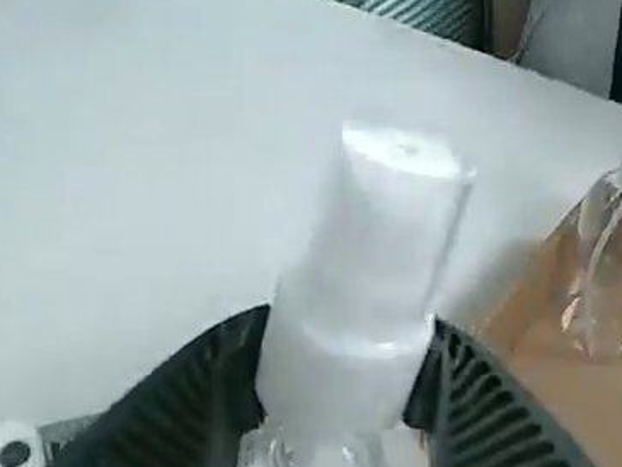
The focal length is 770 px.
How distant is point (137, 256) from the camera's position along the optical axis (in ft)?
1.35

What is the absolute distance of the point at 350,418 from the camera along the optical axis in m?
0.12

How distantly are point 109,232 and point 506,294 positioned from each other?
221mm

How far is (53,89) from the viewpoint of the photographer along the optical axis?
519mm

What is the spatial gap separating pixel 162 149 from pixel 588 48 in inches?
10.96

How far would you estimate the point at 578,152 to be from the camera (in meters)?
0.45

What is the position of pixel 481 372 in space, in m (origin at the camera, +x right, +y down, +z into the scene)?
(0.026, 0.021, 0.115)

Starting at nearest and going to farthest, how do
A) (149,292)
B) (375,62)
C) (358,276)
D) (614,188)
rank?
(358,276)
(614,188)
(149,292)
(375,62)

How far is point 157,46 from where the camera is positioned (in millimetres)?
550

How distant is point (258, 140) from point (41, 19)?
0.731 feet

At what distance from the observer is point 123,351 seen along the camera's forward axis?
0.37 meters

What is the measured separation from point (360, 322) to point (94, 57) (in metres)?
0.48

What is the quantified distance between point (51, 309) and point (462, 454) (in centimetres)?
33.2

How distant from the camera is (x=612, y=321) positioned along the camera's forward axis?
33.9 cm

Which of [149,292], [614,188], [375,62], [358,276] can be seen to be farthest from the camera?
[375,62]

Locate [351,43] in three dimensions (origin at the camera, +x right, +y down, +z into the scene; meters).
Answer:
(0.029, -0.134, 0.539)

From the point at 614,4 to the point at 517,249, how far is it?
0.18 metres

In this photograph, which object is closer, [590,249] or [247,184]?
[590,249]

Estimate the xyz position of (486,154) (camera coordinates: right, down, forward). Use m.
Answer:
(0.105, -0.047, 0.451)

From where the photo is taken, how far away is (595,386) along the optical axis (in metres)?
0.34

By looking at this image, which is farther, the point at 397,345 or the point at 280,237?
the point at 280,237

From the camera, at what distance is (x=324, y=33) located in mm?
551

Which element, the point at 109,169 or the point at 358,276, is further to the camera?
the point at 109,169
